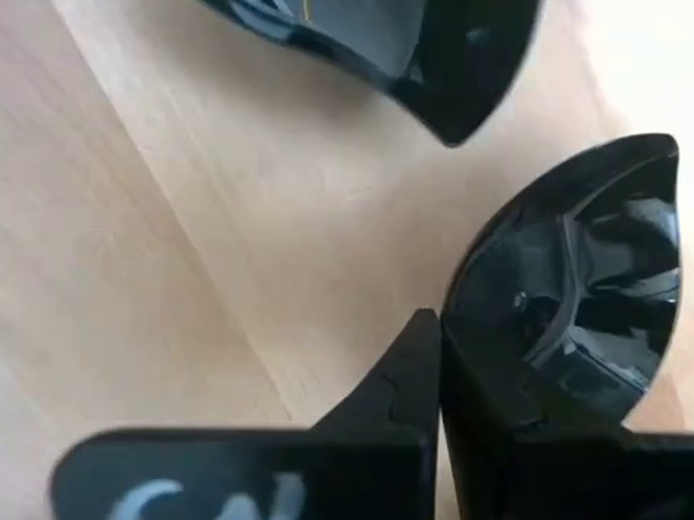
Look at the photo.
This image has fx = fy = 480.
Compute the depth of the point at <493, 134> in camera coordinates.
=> roughly 14.7 centimeters
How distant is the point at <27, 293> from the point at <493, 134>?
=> roughly 13.1 centimeters
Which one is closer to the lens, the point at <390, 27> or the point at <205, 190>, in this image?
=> the point at <390, 27>
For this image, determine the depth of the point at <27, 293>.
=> roughly 11.5 centimeters
